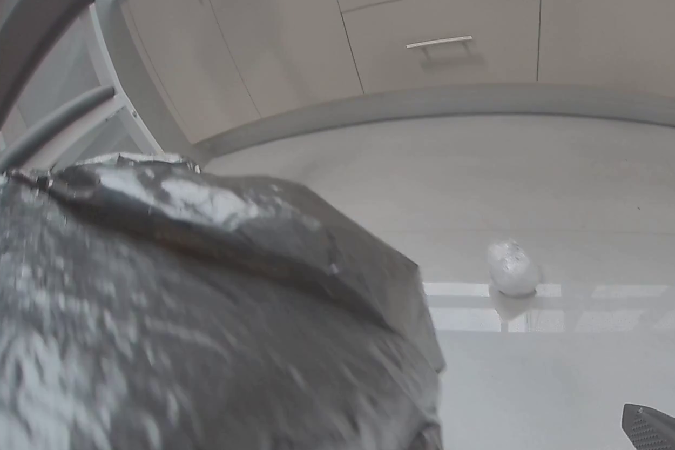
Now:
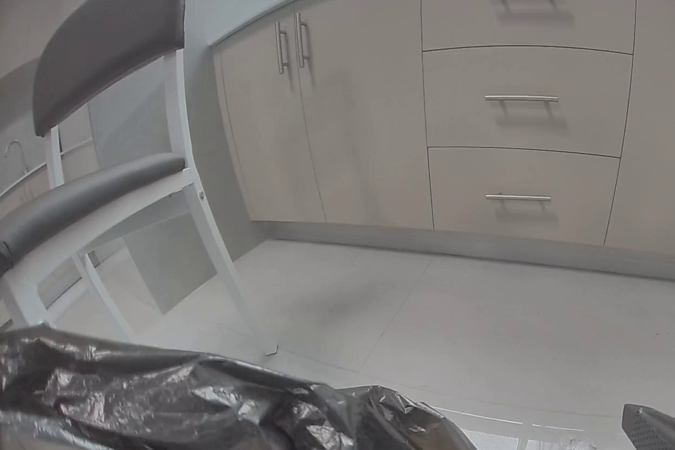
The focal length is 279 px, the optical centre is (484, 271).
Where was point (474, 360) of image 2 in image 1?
[411, 200]
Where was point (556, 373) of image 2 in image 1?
[490, 199]
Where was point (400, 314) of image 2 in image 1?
[342, 178]
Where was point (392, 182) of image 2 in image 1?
[314, 57]
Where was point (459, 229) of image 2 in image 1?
[389, 88]
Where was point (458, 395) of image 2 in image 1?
[398, 230]
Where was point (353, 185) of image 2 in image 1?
[278, 71]
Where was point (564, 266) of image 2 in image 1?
[503, 111]
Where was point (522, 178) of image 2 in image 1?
[441, 23]
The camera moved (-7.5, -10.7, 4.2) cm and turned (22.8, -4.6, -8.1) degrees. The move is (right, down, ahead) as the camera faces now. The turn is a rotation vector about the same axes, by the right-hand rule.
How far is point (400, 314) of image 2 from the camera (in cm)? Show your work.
Same point in image 1: (342, 178)
Lens distortion: too large to triangulate
Depth by eye: about 63.5 cm
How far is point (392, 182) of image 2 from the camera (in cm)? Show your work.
Same point in image 1: (314, 57)
Lens distortion: too large to triangulate
Depth by eye: about 70.2 cm
